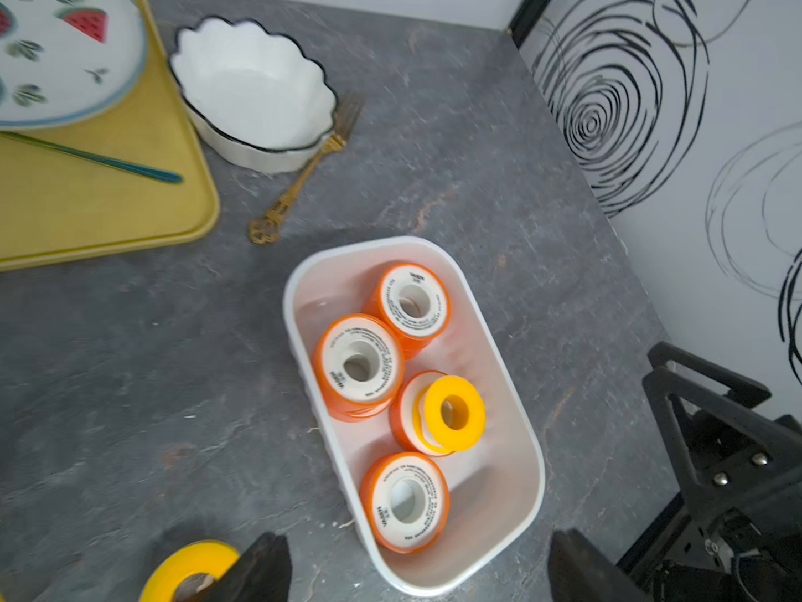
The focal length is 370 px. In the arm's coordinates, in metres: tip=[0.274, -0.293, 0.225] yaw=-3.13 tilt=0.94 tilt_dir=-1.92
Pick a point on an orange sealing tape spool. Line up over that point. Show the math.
Orange sealing tape spool: pixel (408, 301)
Going straight down, the gripper lands at: (290, 513)
Offset right in the picture ≈ 0.075 m
Offset up in the picture ≈ 0.162 m
Picture right, in the arm's axes = (cos(yaw), sin(yaw)) = (cos(-3.13), sin(-3.13)) = (-1.000, -0.012)
Picture up, in the arm's axes = (-sin(yaw), cos(yaw)) = (0.012, -1.000)
Move = offset right * picture right + offset up * picture up = 0.075 * (-1.000, -0.012) + 0.162 * (0.012, -1.000) = (-0.073, -0.163) m
Goal = tip + move = (0.274, -0.293) + (-0.073, -0.163) = (0.201, -0.456) m
Length of the move = sqrt((-0.073)^2 + (-0.163)^2) = 0.179 m
Already lined up (within 0.02 m)? 0.179 >= 0.02, so no
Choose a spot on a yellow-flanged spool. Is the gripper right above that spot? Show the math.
Yellow-flanged spool: pixel (206, 557)
Going straight down, the gripper lands at: (290, 513)
Offset right in the picture ≈ -0.051 m
Offset up in the picture ≈ -0.022 m
Picture right, in the arm's axes = (cos(yaw), sin(yaw)) = (cos(-3.13), sin(-3.13)) = (-1.000, -0.012)
Picture up, in the arm's axes = (-sin(yaw), cos(yaw)) = (0.012, -1.000)
Move = offset right * picture right + offset up * picture up = -0.051 * (-1.000, -0.012) + (-0.022) * (0.012, -1.000) = (0.051, 0.023) m
Goal = tip + move = (0.274, -0.293) + (0.051, 0.023) = (0.325, -0.270) m
Length of the move = sqrt(0.051^2 + 0.023^2) = 0.056 m
Lined up (within 0.02 m)? 0.056 >= 0.02, so no
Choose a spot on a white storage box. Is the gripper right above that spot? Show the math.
White storage box: pixel (493, 474)
Going straight down, the gripper lands at: (290, 513)
Offset right in the picture ≈ 0.179 m
Offset up in the picture ≈ 0.030 m
Picture right, in the arm's axes = (cos(yaw), sin(yaw)) = (cos(-3.13), sin(-3.13)) = (-1.000, -0.012)
Picture up, in the arm's axes = (-sin(yaw), cos(yaw)) = (0.012, -1.000)
Move = offset right * picture right + offset up * picture up = 0.179 * (-1.000, -0.012) + 0.030 * (0.012, -1.000) = (-0.179, -0.032) m
Goal = tip + move = (0.274, -0.293) + (-0.179, -0.032) = (0.095, -0.325) m
Length of the move = sqrt((-0.179)^2 + (-0.032)^2) = 0.182 m
Lined up (within 0.02 m)? 0.182 >= 0.02, so no
